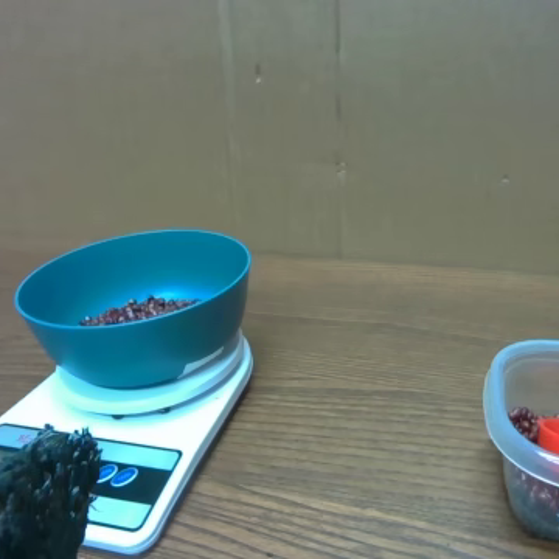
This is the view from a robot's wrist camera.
1. If the scale located at (156, 424) were slid to the bowl located at (173, 264), which way would it move in the image, down or up?
up
2. In terms of width, is the bowl located at (173, 264) larger than 20 cm? Yes or no?
no
